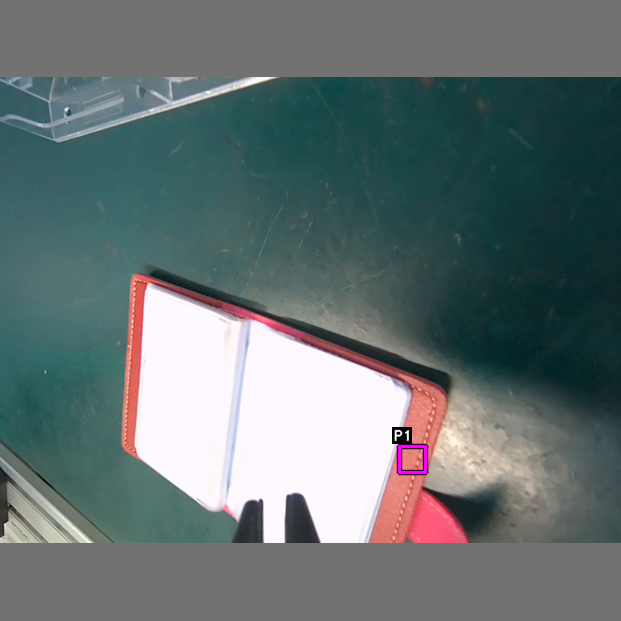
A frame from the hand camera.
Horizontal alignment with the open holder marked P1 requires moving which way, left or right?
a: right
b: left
a
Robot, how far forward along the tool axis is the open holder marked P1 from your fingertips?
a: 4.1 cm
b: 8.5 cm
a
